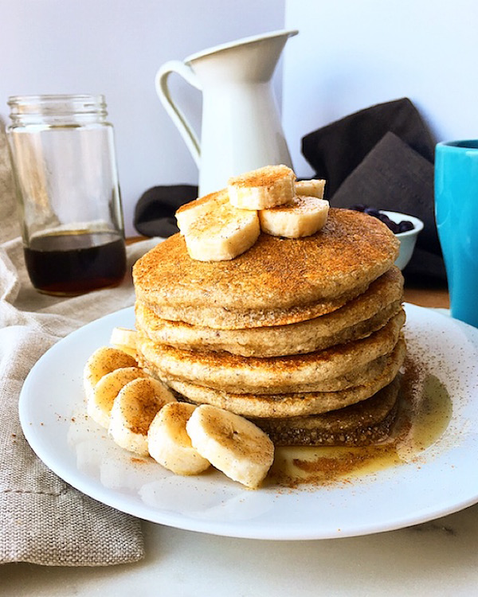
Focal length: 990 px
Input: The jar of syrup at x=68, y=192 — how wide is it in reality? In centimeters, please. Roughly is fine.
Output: Best guess: 7cm.
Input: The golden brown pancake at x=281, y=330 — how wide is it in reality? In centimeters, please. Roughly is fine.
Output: Best guess: 13cm.
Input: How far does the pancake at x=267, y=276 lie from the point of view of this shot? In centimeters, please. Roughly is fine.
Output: Around 45cm.
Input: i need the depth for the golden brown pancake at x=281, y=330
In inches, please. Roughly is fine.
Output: I'd estimate 18in.
